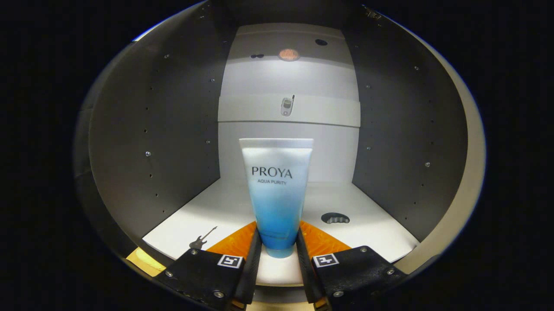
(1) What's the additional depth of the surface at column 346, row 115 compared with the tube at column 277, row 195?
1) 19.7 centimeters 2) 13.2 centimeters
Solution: 1) 19.7 centimeters
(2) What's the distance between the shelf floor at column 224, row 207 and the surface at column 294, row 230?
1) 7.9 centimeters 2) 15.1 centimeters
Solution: 2) 15.1 centimeters
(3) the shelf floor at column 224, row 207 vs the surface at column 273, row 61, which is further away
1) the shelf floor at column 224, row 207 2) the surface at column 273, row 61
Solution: 2) the surface at column 273, row 61
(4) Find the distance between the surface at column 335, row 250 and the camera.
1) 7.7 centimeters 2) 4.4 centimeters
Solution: 1) 7.7 centimeters
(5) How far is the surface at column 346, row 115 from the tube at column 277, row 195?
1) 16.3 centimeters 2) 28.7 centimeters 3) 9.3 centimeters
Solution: 2) 28.7 centimeters
